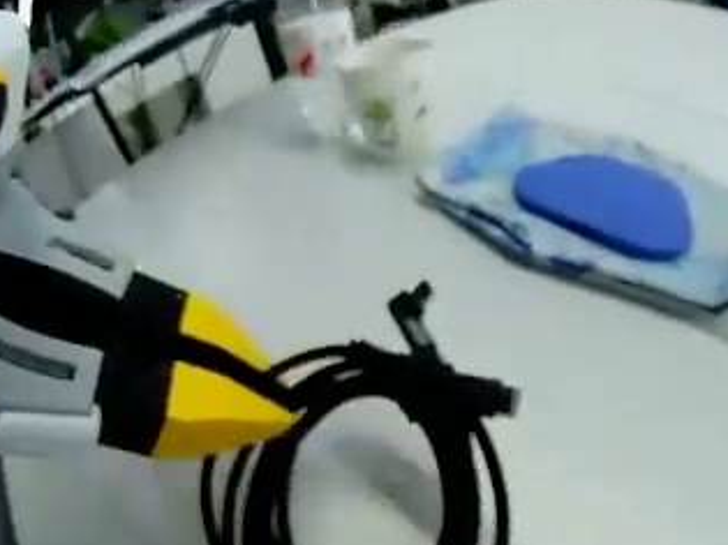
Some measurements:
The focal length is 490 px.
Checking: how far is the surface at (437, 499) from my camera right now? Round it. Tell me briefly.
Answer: Depth: 16 cm.
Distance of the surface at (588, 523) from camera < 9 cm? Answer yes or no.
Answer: No
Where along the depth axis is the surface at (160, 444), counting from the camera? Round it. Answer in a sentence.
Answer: It's 12 cm away.
